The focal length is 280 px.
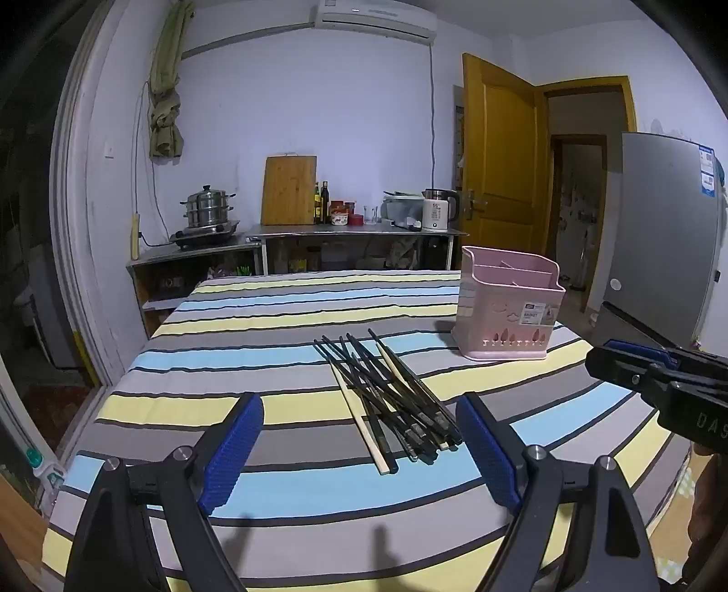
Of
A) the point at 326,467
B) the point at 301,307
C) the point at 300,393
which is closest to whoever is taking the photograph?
the point at 326,467

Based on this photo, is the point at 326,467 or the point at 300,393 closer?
the point at 326,467

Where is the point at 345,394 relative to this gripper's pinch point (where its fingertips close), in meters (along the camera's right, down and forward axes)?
(-0.017, 0.047, 0.166)

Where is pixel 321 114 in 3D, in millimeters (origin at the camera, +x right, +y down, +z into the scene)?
(-245, -1274, 1393)

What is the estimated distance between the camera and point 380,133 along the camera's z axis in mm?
1523

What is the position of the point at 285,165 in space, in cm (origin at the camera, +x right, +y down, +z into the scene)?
(-44.8, -91.2, 145.7)

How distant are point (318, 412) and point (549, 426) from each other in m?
0.249

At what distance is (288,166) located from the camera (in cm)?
146.0

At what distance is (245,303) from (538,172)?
6.757 feet

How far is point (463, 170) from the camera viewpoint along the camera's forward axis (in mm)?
1416

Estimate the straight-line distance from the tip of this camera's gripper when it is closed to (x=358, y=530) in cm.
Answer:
11.9

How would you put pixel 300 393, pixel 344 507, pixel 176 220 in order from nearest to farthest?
pixel 344 507
pixel 300 393
pixel 176 220

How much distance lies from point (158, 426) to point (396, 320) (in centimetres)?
38.2

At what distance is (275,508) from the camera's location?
169 mm

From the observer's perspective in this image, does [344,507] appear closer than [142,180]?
Yes

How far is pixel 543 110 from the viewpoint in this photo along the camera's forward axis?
128.3 cm

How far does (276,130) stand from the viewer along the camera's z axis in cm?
137.6

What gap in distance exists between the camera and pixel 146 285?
1.177 meters

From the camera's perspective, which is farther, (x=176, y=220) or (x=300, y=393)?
(x=176, y=220)

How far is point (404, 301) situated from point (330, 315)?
0.511ft

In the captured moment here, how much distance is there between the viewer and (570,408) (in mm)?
254

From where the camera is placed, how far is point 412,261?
178.7 cm

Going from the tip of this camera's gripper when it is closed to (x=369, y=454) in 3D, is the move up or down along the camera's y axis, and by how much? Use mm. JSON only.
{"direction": "down", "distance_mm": 84}

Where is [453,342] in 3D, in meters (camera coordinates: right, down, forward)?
(0.141, 0.036, 0.409)

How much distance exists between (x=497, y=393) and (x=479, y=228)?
154.0cm

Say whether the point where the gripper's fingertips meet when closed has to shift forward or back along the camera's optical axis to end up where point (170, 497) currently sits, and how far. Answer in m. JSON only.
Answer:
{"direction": "back", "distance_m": 0.083}

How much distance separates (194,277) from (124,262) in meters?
0.414
